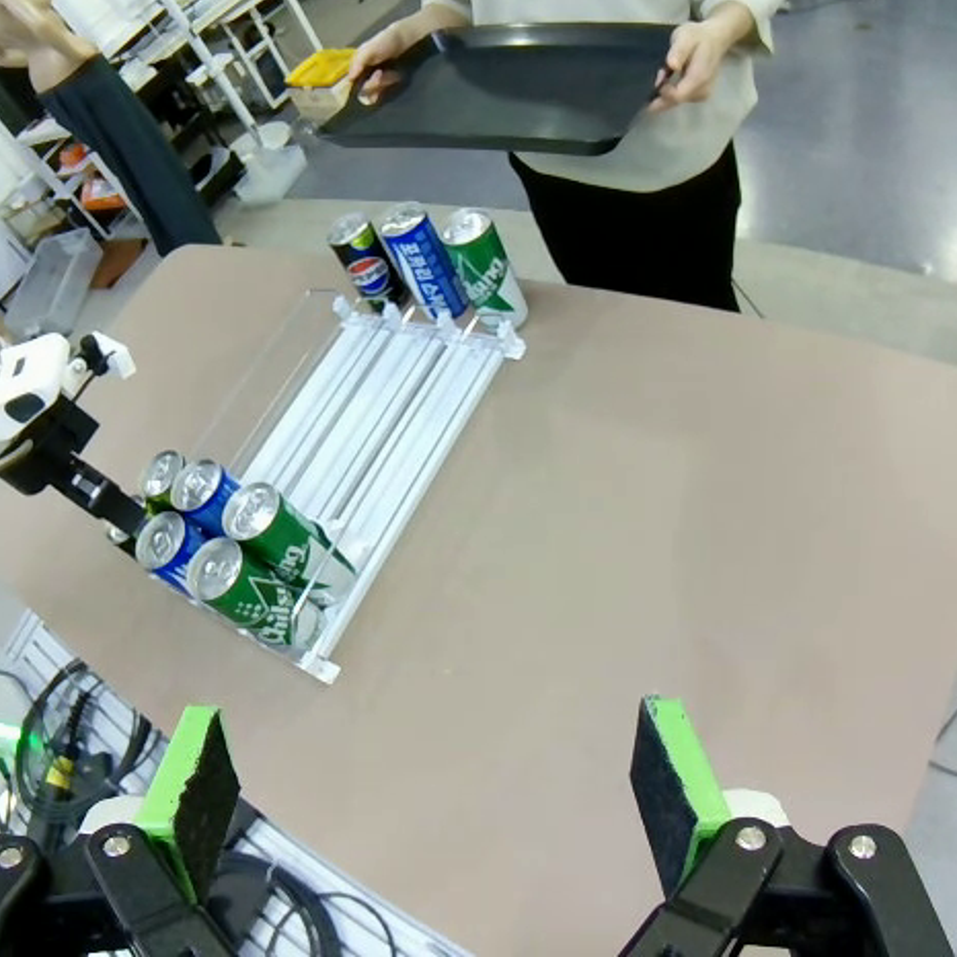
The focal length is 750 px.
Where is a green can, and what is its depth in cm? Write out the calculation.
Pixel: (477, 253)
Edge pixels: (460, 281), (509, 260)
Size in the image = sqrt((509 - 460)^2 + (281 - 260)^2) = 53 px
True size: about 5.2 cm
Distance = focal length * true size / size in the image = 750 * 5.2 / 53 = 73.6 cm
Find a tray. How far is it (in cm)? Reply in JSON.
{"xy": [559, 85], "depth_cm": 67.0}
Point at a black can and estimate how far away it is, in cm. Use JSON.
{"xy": [354, 239], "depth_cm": 76.2}
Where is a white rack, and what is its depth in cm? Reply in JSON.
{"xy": [362, 438], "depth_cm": 75.3}
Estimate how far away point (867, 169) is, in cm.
188.6
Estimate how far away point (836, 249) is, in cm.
177.6
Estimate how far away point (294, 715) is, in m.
0.620
